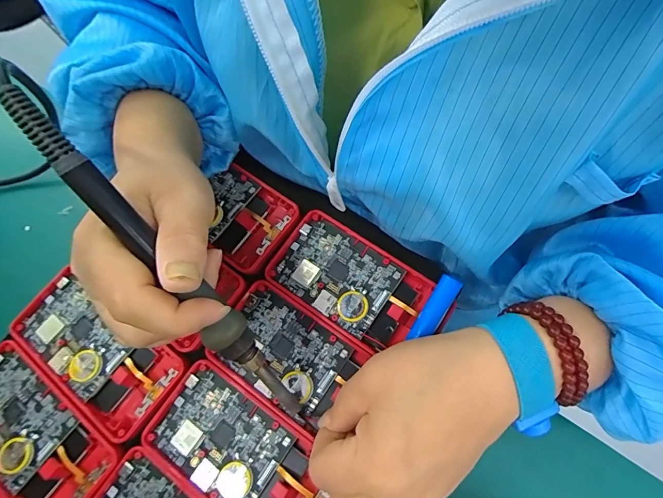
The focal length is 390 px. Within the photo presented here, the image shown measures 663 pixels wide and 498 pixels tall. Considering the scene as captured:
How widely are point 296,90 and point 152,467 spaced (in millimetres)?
241

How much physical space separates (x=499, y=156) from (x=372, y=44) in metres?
0.083

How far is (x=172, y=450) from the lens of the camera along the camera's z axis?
0.255m

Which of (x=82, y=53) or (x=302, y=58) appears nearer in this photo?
(x=302, y=58)

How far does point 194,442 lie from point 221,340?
9.6 centimetres

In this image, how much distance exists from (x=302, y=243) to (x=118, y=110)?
14.7 cm

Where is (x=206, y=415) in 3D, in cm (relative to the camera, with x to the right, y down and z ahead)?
(-7.9, 10.7, 25.8)

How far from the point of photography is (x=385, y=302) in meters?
0.260

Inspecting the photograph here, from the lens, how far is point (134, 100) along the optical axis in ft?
0.861

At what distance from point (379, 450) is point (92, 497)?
19.2cm

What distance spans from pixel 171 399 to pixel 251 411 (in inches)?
2.11

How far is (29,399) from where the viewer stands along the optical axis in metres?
0.279

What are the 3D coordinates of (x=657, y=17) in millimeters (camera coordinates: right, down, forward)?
(111, -79, 123)

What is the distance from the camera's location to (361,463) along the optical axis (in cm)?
18.1

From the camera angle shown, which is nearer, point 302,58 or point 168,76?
point 302,58

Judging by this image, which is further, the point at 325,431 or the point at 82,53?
the point at 82,53

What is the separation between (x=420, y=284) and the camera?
10.35 inches

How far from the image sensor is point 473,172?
0.176 meters

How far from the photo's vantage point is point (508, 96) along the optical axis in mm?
159

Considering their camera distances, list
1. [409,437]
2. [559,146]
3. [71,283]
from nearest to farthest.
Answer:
[559,146], [409,437], [71,283]

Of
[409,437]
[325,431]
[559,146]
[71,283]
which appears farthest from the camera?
[71,283]

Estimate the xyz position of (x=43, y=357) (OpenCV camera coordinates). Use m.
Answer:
(-0.195, 0.074, 0.286)

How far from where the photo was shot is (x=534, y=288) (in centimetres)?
21.6
